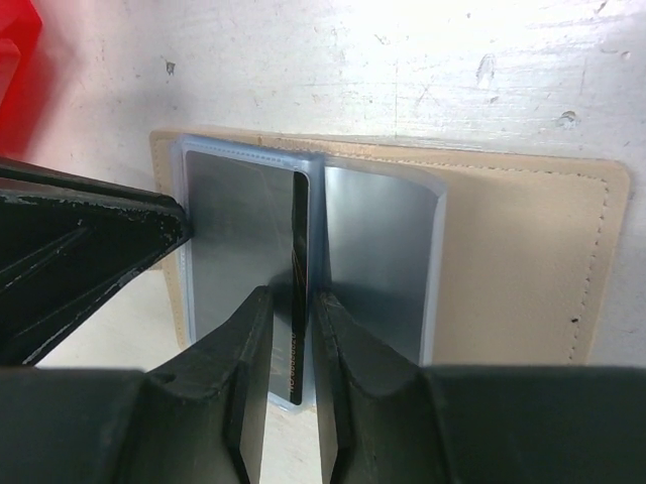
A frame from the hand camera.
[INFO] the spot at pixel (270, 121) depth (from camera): 14.3 cm
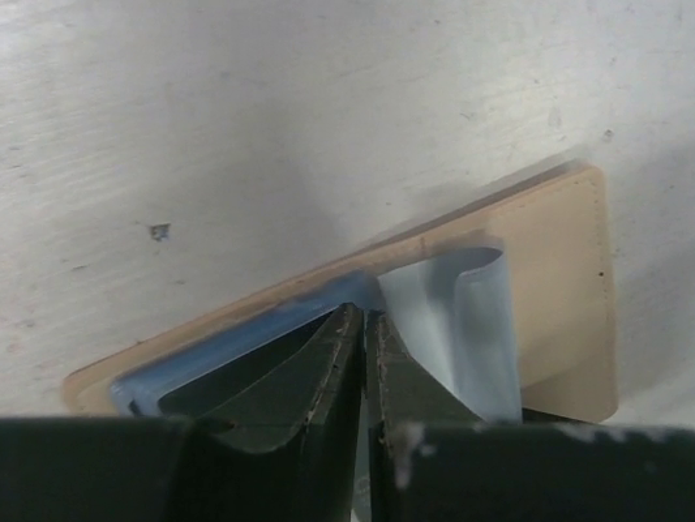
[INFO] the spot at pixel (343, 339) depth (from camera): 11.8 cm
